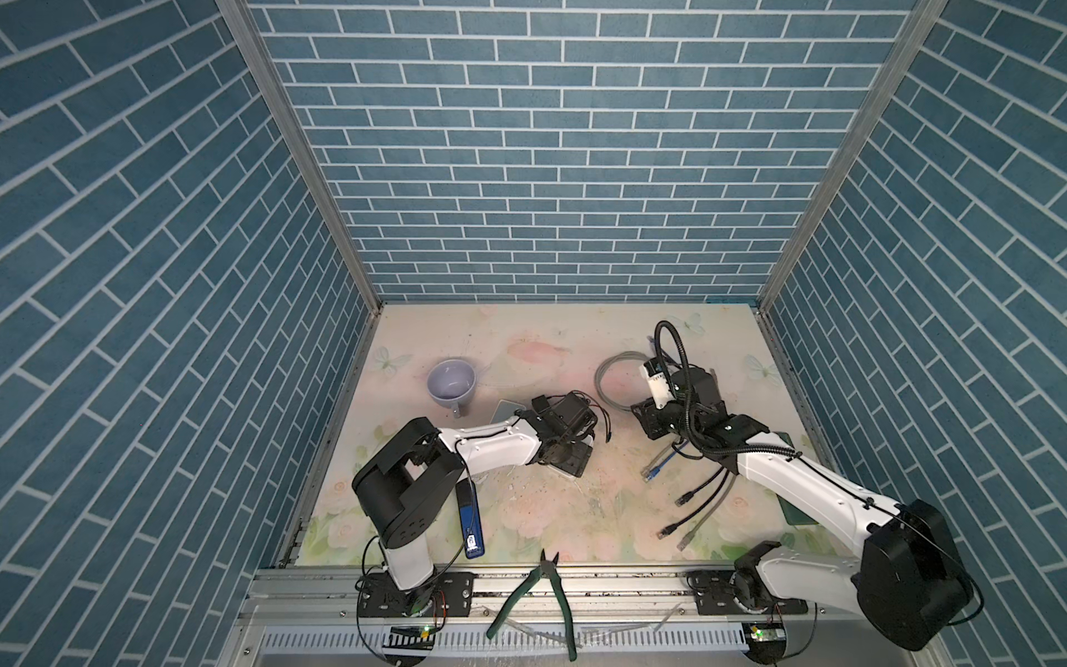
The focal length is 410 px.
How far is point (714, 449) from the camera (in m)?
0.61
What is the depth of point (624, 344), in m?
1.15
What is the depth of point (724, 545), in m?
0.81
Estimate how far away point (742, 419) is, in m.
0.63
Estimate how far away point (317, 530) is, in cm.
83.0
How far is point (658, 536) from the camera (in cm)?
81.6
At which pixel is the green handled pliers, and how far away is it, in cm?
(546, 566), 78.0 cm
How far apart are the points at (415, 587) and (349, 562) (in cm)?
24.8
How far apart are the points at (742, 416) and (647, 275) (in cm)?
64.6
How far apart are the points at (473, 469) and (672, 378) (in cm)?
35.2
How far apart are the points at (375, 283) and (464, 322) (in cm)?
29.6
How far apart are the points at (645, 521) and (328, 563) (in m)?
0.63
